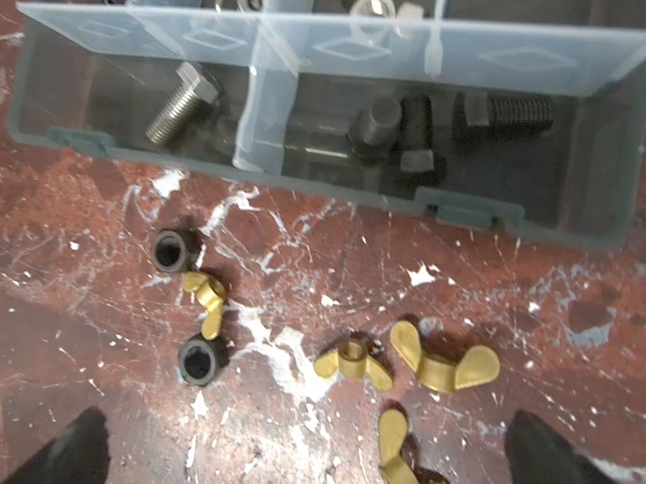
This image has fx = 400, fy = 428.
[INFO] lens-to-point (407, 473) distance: 0.198 m
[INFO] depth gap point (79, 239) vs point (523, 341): 0.057 m
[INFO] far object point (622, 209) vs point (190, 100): point (190, 100)
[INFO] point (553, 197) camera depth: 0.193 m
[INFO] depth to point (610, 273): 0.191 m
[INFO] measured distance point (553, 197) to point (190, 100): 0.193 m
